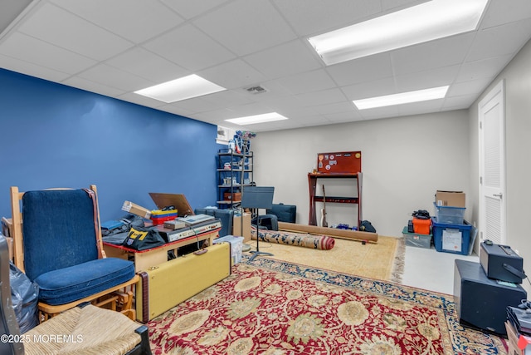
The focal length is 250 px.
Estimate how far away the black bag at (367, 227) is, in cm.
518.8
